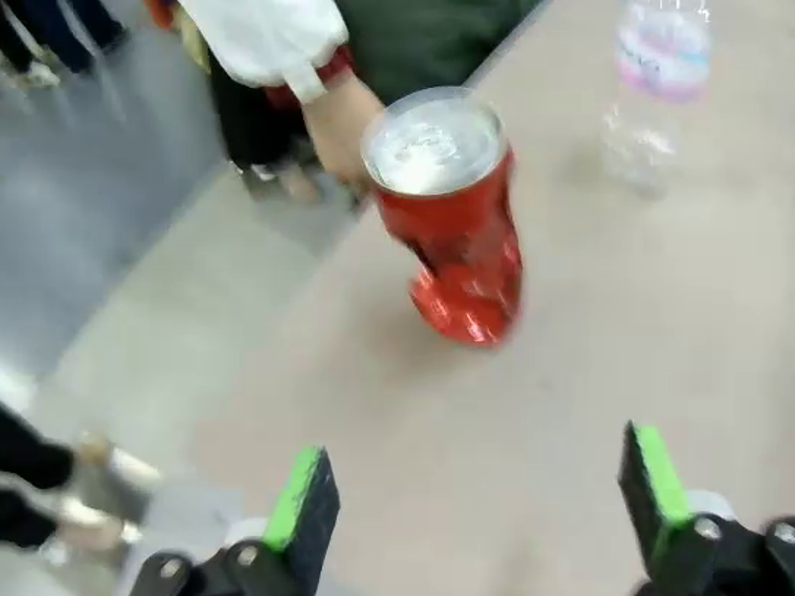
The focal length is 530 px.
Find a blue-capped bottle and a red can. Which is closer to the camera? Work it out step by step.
Blue-capped bottle: at (662, 38), depth ≈ 22.2 cm
Red can: at (437, 151), depth ≈ 17.9 cm
Comparison: 17.9 < 22.2
Answer: red can
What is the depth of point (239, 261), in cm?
139.4
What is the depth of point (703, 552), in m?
0.082
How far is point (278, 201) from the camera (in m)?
1.491
